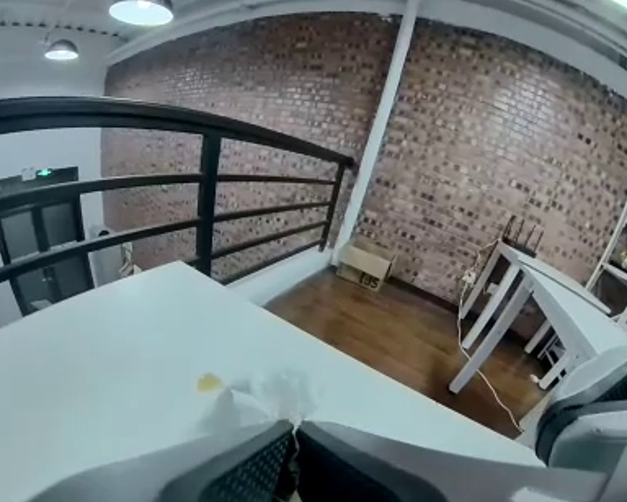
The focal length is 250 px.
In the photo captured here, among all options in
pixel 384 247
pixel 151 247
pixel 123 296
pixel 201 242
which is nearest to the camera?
pixel 123 296

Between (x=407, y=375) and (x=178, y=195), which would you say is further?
(x=178, y=195)

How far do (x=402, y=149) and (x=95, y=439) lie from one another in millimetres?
2425

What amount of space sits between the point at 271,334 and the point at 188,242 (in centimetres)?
394.0

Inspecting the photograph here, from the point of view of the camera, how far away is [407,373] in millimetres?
1268

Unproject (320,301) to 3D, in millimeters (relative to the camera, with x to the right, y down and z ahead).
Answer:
(55, 357, 1736)

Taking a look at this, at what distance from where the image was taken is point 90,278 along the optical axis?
196.23 inches

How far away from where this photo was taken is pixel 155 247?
4.126 m

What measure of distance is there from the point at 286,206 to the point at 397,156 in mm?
1183

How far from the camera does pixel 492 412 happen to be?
1096 mm

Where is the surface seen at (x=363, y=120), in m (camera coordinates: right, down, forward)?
(0.453, -1.200, 2.220)

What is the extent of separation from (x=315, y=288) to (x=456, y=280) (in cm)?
129.8

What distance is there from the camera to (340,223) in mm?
2485

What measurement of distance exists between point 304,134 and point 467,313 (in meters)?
2.307

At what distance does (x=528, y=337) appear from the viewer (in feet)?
6.092

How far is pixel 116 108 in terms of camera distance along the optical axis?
1.745 feet

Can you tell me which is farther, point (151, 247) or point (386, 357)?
point (151, 247)

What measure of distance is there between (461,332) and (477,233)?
2.797 feet

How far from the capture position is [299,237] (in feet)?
8.759

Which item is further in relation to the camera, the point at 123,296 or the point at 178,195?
the point at 178,195

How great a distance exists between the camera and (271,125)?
2.624m

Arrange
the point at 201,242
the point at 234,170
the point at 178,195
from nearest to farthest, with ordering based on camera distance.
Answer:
the point at 201,242, the point at 234,170, the point at 178,195

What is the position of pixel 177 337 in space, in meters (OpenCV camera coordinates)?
(-0.094, 0.057, 0.148)
